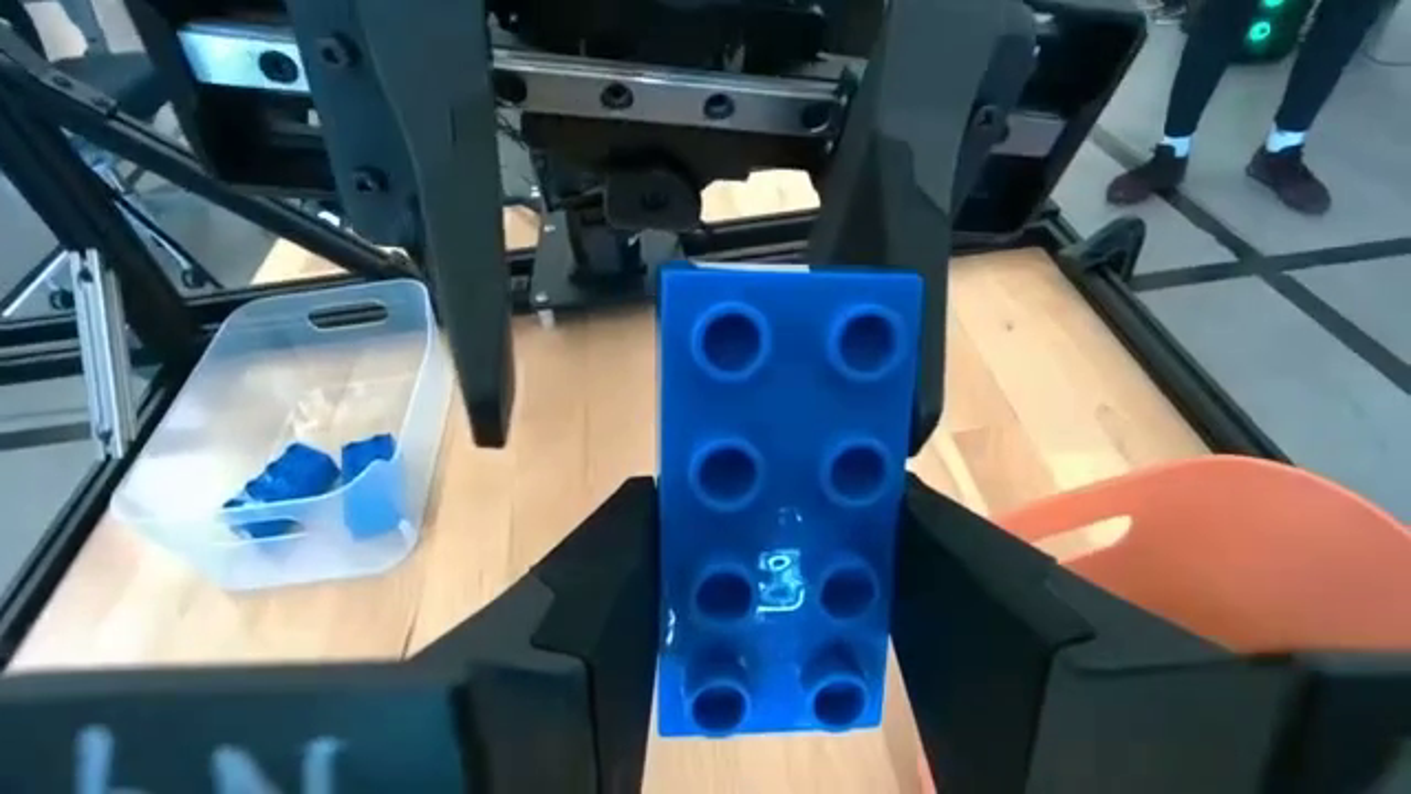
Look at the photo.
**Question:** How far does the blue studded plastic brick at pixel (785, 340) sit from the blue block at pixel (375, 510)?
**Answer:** Somewhere around 0.366 m.

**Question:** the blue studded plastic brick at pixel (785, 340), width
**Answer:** Approximately 0.031 m.

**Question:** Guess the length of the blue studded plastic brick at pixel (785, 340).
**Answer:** 0.061 m or so.

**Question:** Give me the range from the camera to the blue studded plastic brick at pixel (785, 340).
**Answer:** 0.086 m.

